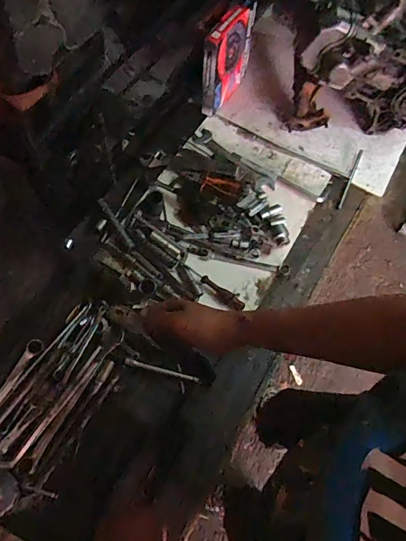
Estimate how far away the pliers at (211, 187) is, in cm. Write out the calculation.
Edges: (181, 172), (243, 194)
True size parallel to the image plane ≈ 15.8 cm
Size in pixels = √((243 − 181)² + (194 − 172)²) = 66 px
Focal length ≈ 420 px
Depth = focal length × true size ÷ size in pixels = 420 × 15.8 ÷ 66 = 100.5 cm
